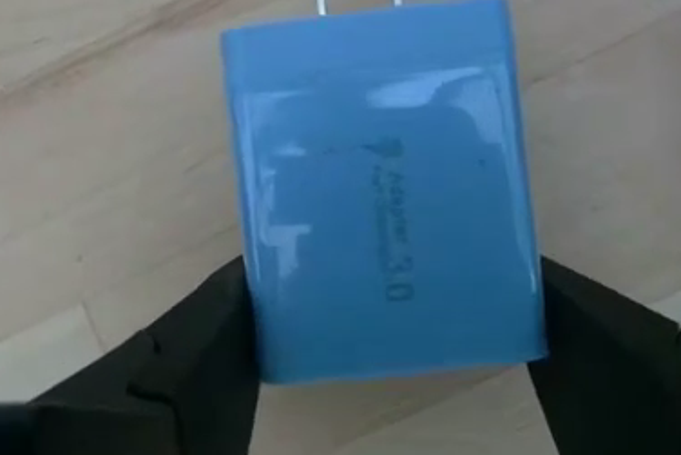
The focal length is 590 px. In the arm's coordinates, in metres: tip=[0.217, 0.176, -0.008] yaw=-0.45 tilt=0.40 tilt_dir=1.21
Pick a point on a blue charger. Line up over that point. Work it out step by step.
Blue charger: at (381, 185)
Where the gripper would land: (386, 275)
Gap right in the picture ~ -0.002 m
Gap up in the picture ~ 0.016 m
Picture right, in the arm's axes = (cos(yaw), sin(yaw)) = (cos(-0.45), sin(-0.45)) = (0.900, -0.435)
Picture up, in the arm's axes = (-sin(yaw), cos(yaw)) = (0.435, 0.900)
Move = gap right * picture right + gap up * picture up = -0.002 * (0.900, -0.435) + 0.016 * (0.435, 0.900) = (0.005, 0.015) m
New position = tip + move = (0.217, 0.176) + (0.005, 0.015) = (0.222, 0.191) m
Length of the move = sqrt(0.005**2 + 0.015**2) = 0.016 m
Already lined up (within 0.02 m)? 0.016 < 0.02, so yes
